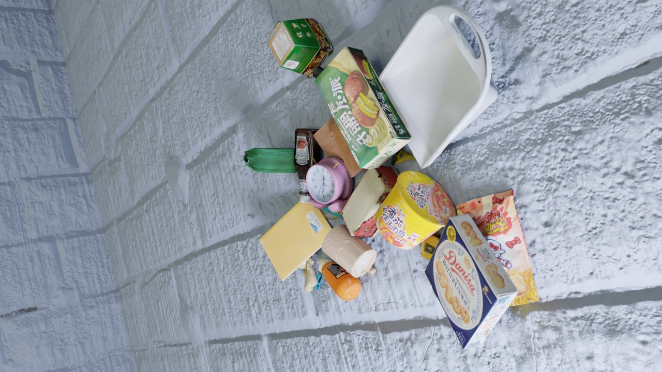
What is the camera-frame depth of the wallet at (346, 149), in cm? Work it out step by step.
Opposite edges: (329, 121), (359, 172)
Physical size across the view: about 13.5 cm
Apparent size = sqrt((359 - 329)^2 + (172 - 121)^2) = 59 px
Focal length: about 470 px
Depth = focal length * physical size / apparent size = 470 * 13.5 / 59 = 107.5 cm
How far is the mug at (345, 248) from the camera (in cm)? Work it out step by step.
Opposite edges: (327, 233), (374, 272)
Physical size across the view: about 14.6 cm
Apparent size = sqrt((374 - 327)^2 + (272 - 233)^2) = 61 px
Depth = focal length * physical size / apparent size = 470 * 14.6 / 61 = 112.5 cm
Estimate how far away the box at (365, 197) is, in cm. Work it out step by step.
Opposite edges: (380, 166), (353, 236)
Physical size across the view: about 16.9 cm
Apparent size = sqrt((380 - 353)^2 + (236 - 166)^2) = 75 px
Depth = focal length * physical size / apparent size = 470 * 16.9 / 75 = 105.9 cm
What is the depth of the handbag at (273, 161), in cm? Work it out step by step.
Opposite edges: (243, 159), (294, 160)
Physical size across the view: about 13.8 cm
Apparent size = sqrt((294 - 243)^2 + (160 - 159)^2) = 51 px
Depth = focal length * physical size / apparent size = 470 * 13.8 / 51 = 127.2 cm
